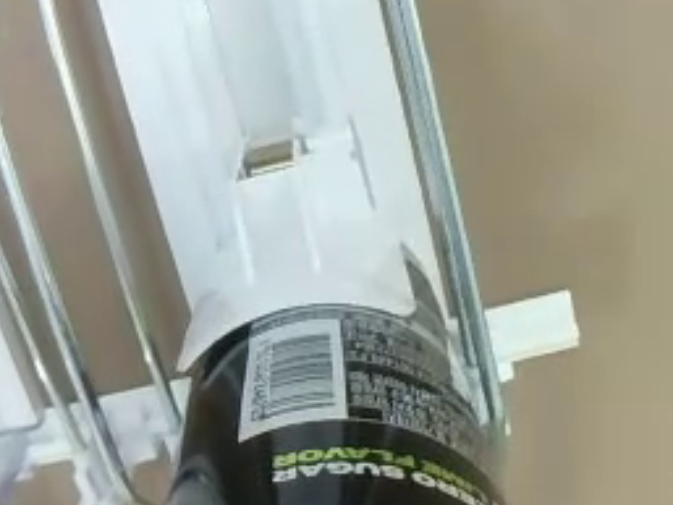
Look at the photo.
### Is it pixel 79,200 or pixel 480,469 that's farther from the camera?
Between pixel 79,200 and pixel 480,469, the greater distance from the camera belongs to pixel 79,200.

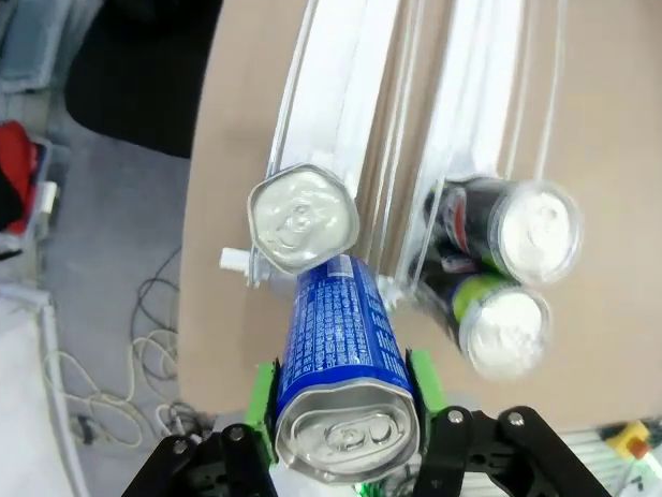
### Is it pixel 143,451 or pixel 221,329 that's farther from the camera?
Between pixel 143,451 and pixel 221,329, the greater distance from the camera belongs to pixel 143,451.

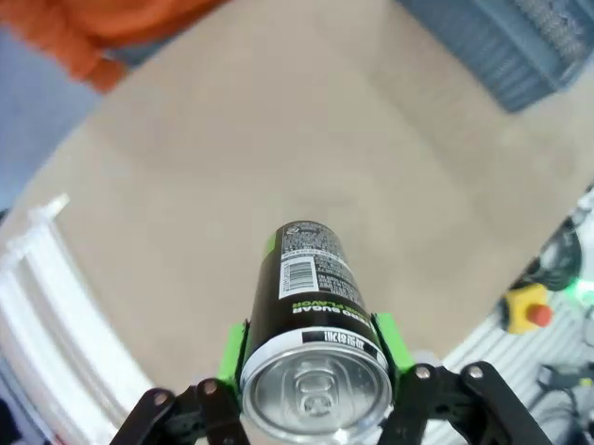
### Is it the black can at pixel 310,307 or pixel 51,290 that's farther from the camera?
Between the black can at pixel 310,307 and pixel 51,290, the greater distance from the camera belongs to pixel 51,290.

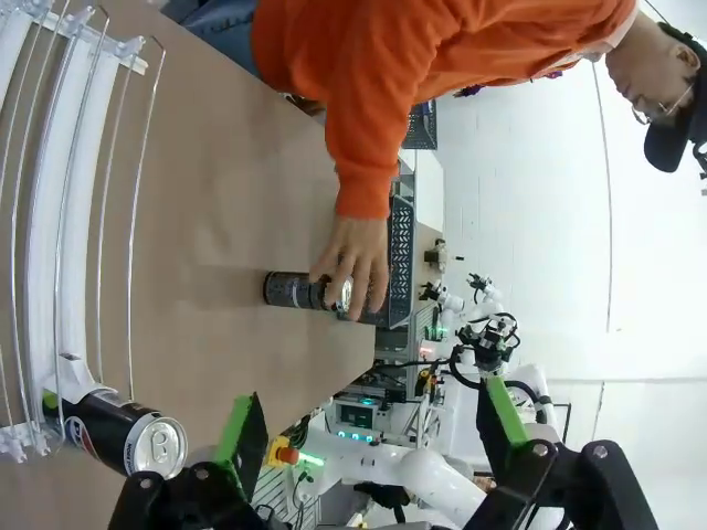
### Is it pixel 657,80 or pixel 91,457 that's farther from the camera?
Between pixel 657,80 and pixel 91,457, the greater distance from the camera belongs to pixel 657,80.

